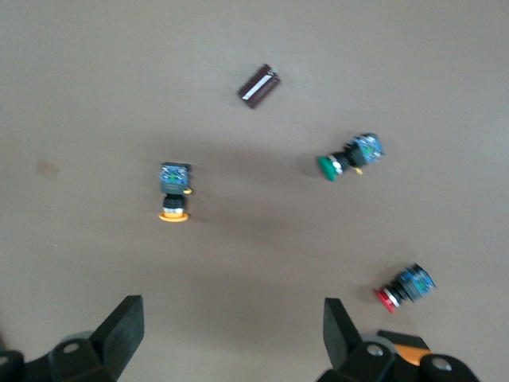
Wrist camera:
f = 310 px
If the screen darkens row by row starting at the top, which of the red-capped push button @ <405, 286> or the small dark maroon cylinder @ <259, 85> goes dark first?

the small dark maroon cylinder

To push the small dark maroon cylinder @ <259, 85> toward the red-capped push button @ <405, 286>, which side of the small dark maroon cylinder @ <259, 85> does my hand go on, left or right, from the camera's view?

left

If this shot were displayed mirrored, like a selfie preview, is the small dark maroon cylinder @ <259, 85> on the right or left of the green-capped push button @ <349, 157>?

right

